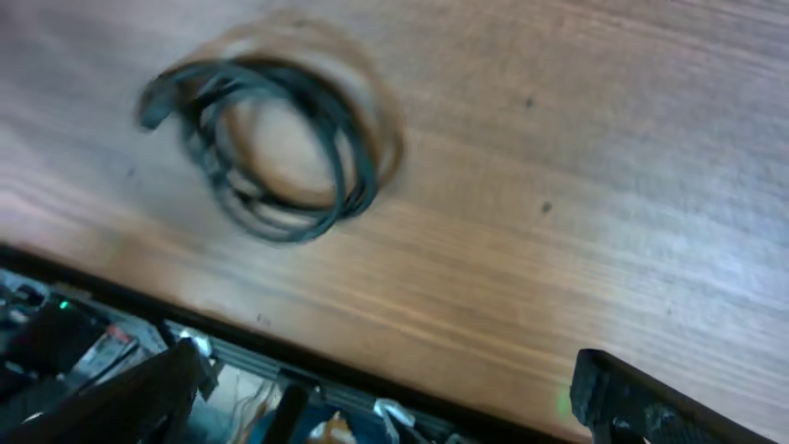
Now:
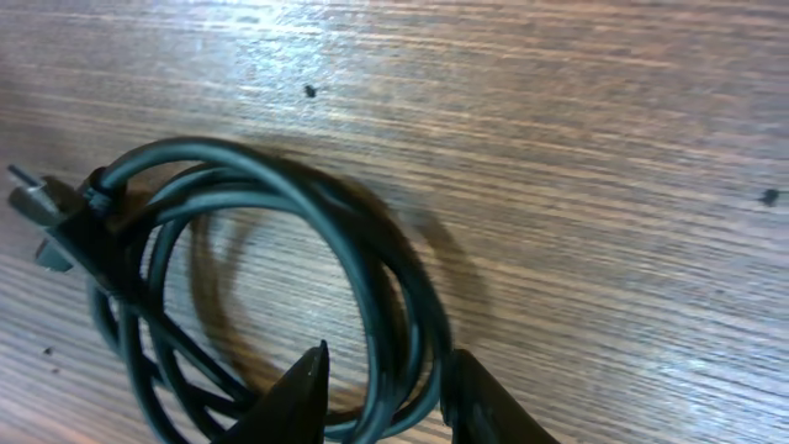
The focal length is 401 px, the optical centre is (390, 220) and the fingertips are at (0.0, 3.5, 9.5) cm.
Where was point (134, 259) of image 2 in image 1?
[202, 121]
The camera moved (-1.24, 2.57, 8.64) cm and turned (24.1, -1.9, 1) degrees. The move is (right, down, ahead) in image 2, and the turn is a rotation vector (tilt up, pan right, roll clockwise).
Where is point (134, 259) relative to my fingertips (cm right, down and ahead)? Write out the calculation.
Match in image 1: (202, 121)
Lens distortion: small
With the camera's turn undone = (202, 121) rotated by (-24.1, 1.9, -1) degrees = (220, 296)
Disparity in x = 220 - 134 = 86 px
Pixels from centre = 220 - 390 = -170 px
Depth = (focal length * move right - pixels from centre * move ahead) / disparity = (401 * (-1.24) - (-170) * 8.64) / 86 = (-497.24 - (-1468.8)) / 86 = 971.56 / 86 = 11.3 cm
Right of the camera = (x - centre x) * depth / focal length = (134 - 390) * 11.3 / 401 = -7.2 cm
Down from the camera = (y - centre y) * depth / focal length = (259 - 220) * 11.3 / 401 = 1.1 cm
From the fingertips = (right, down, depth) - fingertips = (-7.2, 1.1, 11.3) - (0.0, 3.5, 9.5) = (-7.2, -2.4, 1.8) cm
Between the fingers? no
